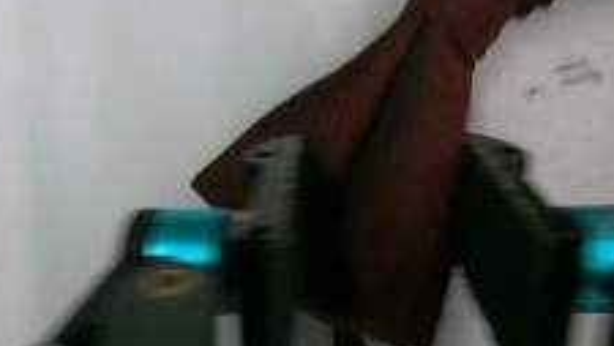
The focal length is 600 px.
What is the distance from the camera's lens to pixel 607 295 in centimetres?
6.6

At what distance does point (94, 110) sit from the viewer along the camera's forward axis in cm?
12.8

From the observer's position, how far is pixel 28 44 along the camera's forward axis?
13.2cm

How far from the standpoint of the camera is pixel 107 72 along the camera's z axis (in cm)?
12.9

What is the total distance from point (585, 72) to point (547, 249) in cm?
6.7

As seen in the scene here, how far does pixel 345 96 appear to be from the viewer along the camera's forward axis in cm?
9.1

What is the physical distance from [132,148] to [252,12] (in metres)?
0.039

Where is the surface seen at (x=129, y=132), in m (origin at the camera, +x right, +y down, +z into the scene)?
(-0.037, -0.009, 0.126)

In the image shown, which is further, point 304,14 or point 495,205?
point 304,14

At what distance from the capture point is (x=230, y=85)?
0.125 meters

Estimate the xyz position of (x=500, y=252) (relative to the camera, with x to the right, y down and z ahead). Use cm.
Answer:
(2.5, 1.0, 7.6)

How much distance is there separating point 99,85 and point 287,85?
4.1cm

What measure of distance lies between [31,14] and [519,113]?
0.109 meters

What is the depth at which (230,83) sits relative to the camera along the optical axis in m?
0.126

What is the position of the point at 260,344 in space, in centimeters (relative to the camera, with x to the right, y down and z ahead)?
(-0.6, 2.1, 7.2)

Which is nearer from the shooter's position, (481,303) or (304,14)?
(481,303)

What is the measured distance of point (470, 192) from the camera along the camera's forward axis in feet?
0.285

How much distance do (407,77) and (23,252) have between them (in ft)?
0.284

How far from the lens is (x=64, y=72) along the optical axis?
13.0cm

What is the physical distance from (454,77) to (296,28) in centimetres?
4.9

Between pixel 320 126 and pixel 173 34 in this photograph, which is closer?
pixel 320 126
